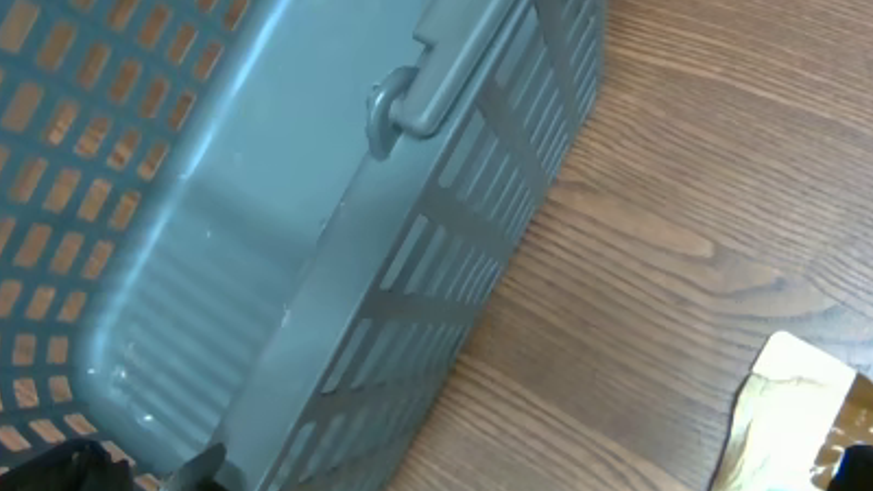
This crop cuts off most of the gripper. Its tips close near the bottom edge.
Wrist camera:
Compared with the fingertips, the grey plastic basket near (x=177, y=77) sits off to the side by 17 centimeters left.
The camera sees the grey plastic basket near (x=177, y=77) at a depth of 44 centimeters.
